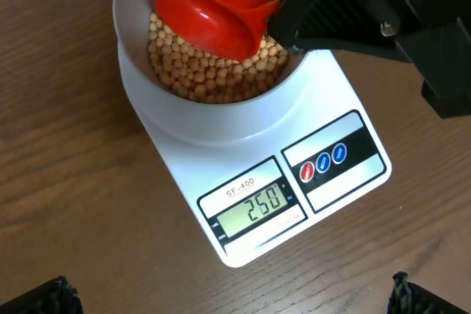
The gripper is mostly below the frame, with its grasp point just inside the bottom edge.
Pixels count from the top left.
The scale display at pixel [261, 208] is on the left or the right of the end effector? right
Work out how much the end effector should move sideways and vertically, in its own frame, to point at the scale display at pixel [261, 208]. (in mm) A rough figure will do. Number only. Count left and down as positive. -21, 54
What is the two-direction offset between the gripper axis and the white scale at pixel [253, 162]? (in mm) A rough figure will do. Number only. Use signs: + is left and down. -14, 22
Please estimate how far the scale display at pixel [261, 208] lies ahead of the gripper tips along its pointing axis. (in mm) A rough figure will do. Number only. 146
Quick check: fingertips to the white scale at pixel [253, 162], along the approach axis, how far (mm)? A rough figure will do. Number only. 158
